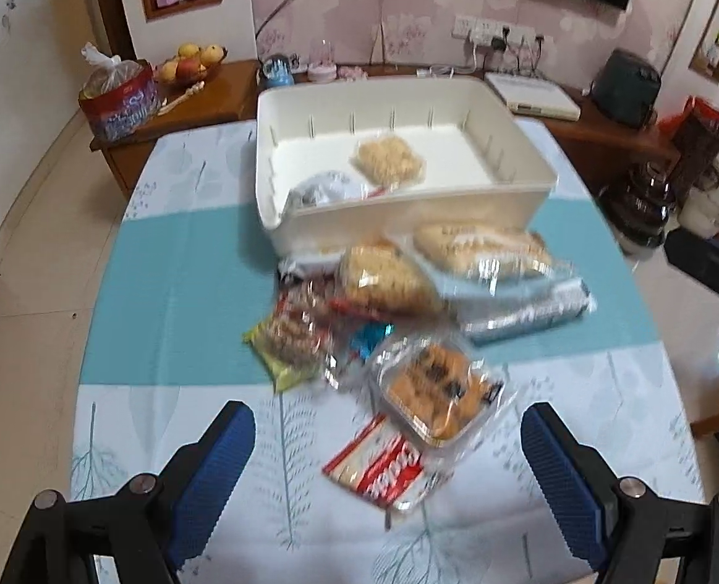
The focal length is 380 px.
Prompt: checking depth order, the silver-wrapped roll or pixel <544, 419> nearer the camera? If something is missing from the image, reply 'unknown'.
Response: Between the silver-wrapped roll and pixel <544, 419>, the one more in the foreground is pixel <544, 419>.

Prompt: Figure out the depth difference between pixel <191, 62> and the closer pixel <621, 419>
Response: The camera's distance to pixel <191, 62> is greater than its distance to pixel <621, 419> by 64.4 centimeters.

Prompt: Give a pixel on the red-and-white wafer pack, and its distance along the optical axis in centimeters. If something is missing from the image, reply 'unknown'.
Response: <379, 468>, 29.5 centimeters

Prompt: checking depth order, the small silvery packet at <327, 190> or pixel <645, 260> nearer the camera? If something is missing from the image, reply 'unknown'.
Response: Comparing the small silvery packet at <327, 190> with pixel <645, 260>, the nearer to the camera is the small silvery packet at <327, 190>.

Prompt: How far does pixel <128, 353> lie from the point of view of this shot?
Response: From the viewpoint of this photo, pixel <128, 353> is 36.3 centimeters away.

